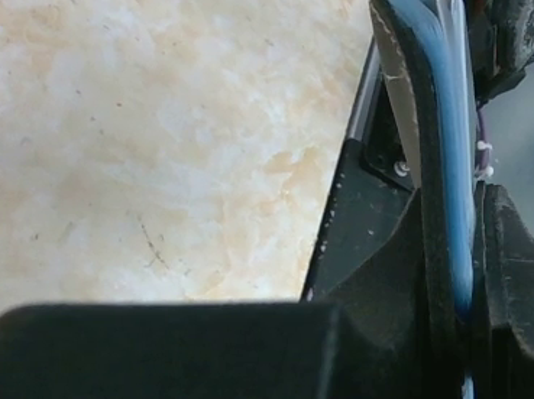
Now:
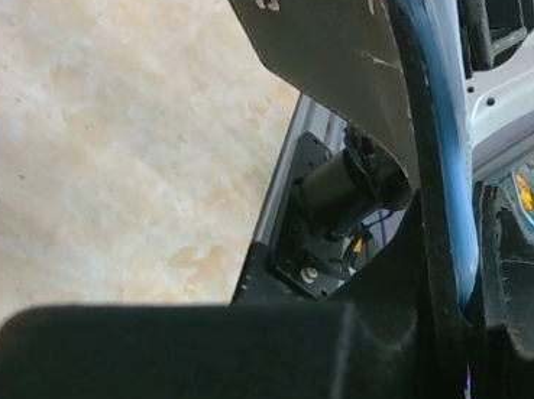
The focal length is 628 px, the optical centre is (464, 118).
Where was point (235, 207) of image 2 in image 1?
[326, 105]
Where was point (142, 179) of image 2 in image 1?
[233, 90]
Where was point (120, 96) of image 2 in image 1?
[205, 6]
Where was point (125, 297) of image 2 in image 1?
[225, 208]
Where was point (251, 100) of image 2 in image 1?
out of view
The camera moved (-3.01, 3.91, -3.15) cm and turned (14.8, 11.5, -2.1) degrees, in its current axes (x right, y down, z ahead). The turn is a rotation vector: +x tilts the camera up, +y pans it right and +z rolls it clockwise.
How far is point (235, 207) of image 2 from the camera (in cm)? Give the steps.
In image 1: (326, 105)
Lens distortion: small
Corrected for the turn = (326, 105) rotated by (-14.8, -11.5, 2.1) degrees = (176, 267)
Parallax in y = 267 - 207 = 60 px
Pixels from centre = 267 - 118 = 149 px
Depth = (focal length · move down - pixels from centre · move ahead) / parallax = (628 · 3.91 - 149 · (-3.15)) / 60 = (2455.48 - (-469.35)) / 60 = 2924.83 / 60 = 48.7 cm
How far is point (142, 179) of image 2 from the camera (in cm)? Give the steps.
In image 1: (233, 90)
Lens distortion: small
Corrected for the turn = (233, 90) rotated by (-14.8, -11.5, 2.1) degrees = (67, 248)
Parallax in x = 67 - 142 = -75 px
Pixels from centre = 67 - 464 = -397 px
Depth = (focal length · move right - pixels from centre · move ahead) / parallax = (628 · (-3.01) - (-397) · (-3.15)) / (-75) = (-1890.28 - 1250.55) / (-75) = -3140.83 / (-75) = 41.9 cm
